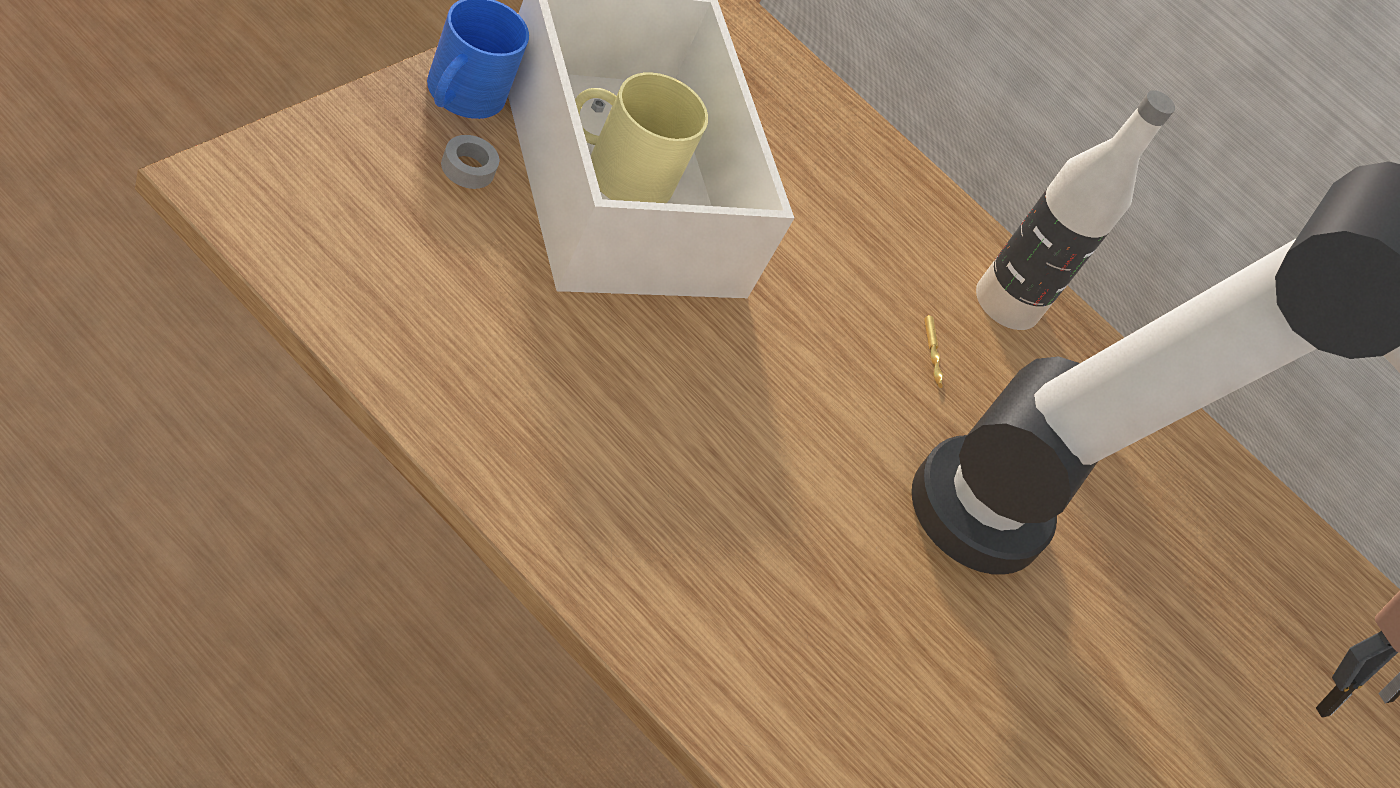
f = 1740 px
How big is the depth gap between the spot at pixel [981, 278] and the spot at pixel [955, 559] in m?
0.24 metres.
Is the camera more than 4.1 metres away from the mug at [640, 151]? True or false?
False.
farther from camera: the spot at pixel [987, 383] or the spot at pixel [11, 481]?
The spot at pixel [11, 481].
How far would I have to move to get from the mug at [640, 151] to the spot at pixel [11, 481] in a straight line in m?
0.99 metres.
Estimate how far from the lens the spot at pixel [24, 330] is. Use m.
2.29 metres.
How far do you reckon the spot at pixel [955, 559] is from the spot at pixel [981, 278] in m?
0.37 metres.
